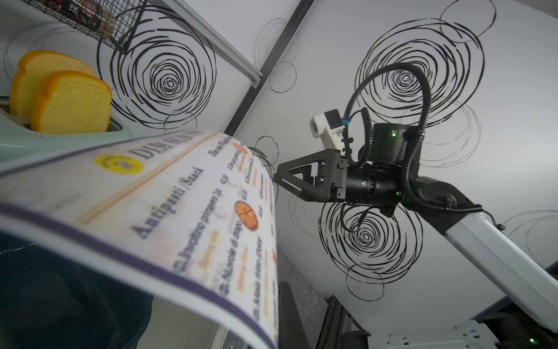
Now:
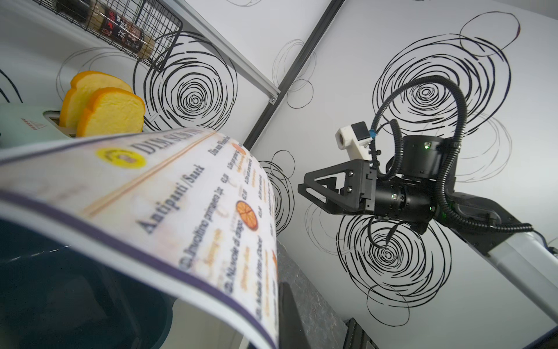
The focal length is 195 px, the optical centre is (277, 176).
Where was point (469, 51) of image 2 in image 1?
[448, 37]
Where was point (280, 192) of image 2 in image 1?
hidden
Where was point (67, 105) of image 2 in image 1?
[16, 90]
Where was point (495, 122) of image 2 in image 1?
[467, 109]
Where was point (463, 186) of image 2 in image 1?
[435, 171]
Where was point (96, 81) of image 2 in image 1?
[50, 63]
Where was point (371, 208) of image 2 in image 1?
[342, 197]
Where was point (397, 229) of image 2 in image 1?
[372, 213]
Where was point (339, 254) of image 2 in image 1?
[321, 238]
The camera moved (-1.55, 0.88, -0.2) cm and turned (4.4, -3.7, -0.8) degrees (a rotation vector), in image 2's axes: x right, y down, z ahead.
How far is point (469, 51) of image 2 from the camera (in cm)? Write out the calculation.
Match in image 1: (448, 37)
Lens distortion: small, but non-square pixels can throw off triangulation
Estimated depth ≈ 52.6 cm
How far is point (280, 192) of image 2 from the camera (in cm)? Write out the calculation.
Match in image 1: hidden, so can't triangulate
Estimated depth ≈ 82.4 cm
